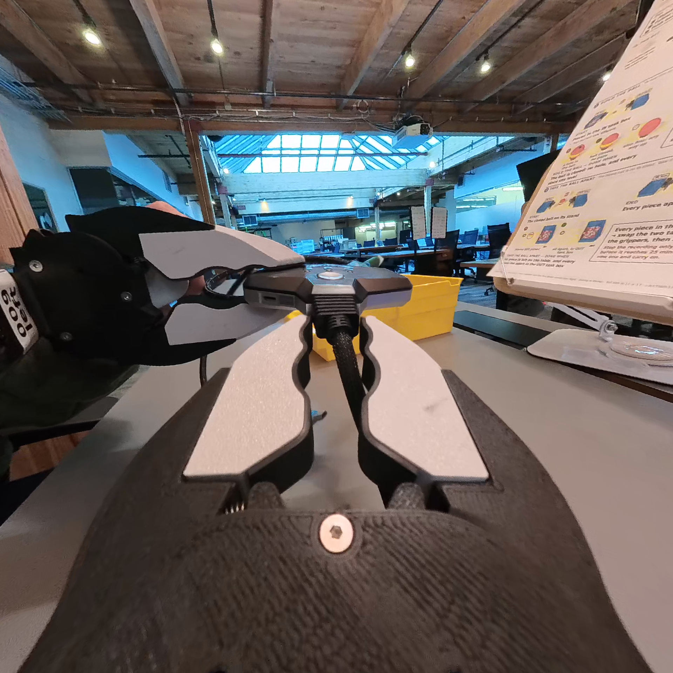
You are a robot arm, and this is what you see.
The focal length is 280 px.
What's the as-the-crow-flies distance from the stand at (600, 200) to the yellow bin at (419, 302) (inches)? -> ~10.0 inches
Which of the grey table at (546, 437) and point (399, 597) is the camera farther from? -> The grey table at (546, 437)
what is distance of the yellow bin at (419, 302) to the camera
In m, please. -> ~0.486 meters
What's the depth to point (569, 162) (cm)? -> ~41.2 centimeters
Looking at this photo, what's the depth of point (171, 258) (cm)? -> ~16.3 centimeters
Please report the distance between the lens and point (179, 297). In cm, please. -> ~18.8 centimeters
